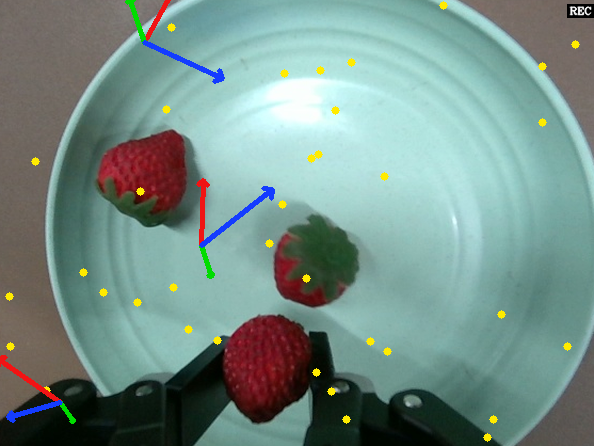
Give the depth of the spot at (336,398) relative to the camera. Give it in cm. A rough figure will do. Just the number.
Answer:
11
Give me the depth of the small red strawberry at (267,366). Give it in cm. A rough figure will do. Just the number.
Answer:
13
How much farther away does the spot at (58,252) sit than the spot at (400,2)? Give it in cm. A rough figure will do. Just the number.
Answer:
3
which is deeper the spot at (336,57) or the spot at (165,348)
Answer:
spot at (165,348)
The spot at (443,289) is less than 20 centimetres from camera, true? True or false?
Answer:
true
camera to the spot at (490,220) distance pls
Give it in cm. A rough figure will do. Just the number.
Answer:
15
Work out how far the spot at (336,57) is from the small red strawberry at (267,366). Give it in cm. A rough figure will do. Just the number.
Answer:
11
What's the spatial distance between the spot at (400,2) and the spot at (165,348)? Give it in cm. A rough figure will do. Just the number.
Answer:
16
